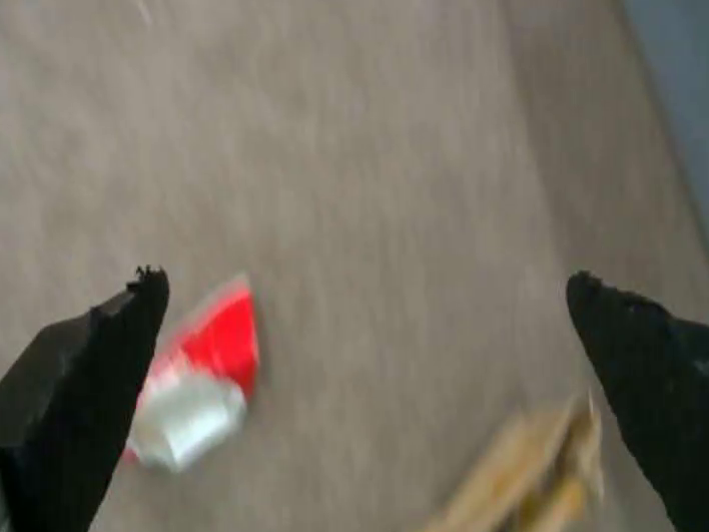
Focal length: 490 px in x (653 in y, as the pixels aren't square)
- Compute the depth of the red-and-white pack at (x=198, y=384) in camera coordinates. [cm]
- 39.3 centimeters
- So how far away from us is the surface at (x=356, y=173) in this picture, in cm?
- 50.7 centimeters
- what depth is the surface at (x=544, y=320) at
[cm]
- 43.6 centimeters
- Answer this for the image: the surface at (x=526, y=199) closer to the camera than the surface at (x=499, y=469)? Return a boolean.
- false
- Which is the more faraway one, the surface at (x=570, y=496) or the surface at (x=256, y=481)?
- the surface at (x=256, y=481)
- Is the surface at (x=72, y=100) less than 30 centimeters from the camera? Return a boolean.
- false
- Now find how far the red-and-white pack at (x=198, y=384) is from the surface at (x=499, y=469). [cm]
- 24.4 centimeters
